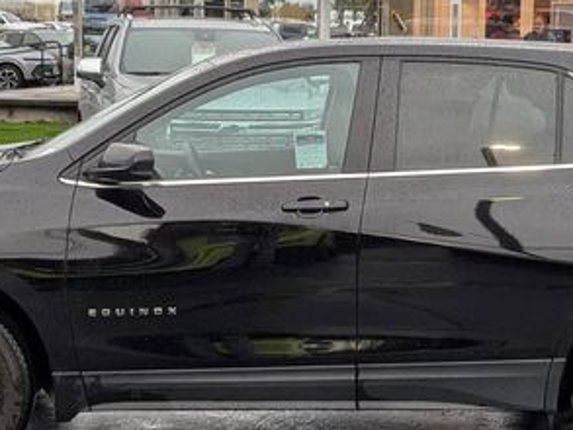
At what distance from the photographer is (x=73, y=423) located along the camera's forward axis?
246 inches

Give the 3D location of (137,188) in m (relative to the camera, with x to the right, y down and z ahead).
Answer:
(-0.58, -0.10, 5.27)

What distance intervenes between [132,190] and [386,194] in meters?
0.99

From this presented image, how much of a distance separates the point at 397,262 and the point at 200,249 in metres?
0.77

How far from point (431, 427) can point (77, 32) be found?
17935mm

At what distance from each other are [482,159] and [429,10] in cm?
1814

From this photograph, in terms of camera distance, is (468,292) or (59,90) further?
(59,90)

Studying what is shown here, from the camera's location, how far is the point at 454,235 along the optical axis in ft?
17.2

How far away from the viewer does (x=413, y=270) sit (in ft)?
17.2

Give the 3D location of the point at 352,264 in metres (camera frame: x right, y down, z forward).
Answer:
(0.26, 0.19, 5.23)

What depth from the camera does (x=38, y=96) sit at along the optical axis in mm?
22447

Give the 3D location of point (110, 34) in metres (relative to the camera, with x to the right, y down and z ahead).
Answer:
(-1.96, -2.01, 15.03)

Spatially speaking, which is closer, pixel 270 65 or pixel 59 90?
pixel 270 65

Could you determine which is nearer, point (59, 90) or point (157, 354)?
point (157, 354)

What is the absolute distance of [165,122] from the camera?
5.39 m

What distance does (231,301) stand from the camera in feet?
17.2

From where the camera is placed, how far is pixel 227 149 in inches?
213

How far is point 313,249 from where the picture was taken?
5228 mm

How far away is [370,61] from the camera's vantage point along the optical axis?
5439mm

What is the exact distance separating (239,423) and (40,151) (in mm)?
1686

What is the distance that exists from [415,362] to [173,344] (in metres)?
0.95
